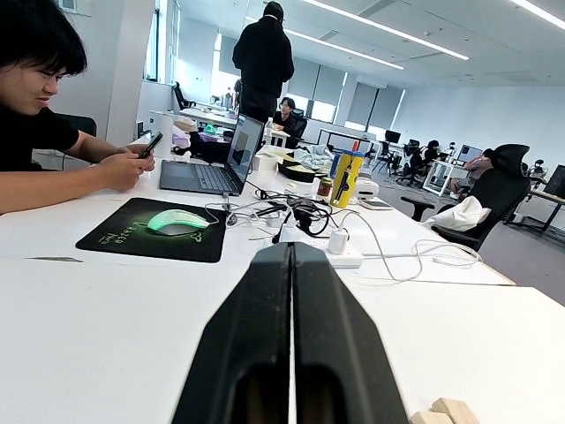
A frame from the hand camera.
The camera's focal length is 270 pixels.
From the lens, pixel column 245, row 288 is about 72 mm away.
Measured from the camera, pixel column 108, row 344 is 307 mm away.
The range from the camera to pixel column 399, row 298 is 526 mm.
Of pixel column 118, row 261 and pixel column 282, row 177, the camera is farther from pixel column 282, row 177.
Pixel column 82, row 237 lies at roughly 488 mm from the camera.
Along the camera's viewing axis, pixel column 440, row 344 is 426 mm out.
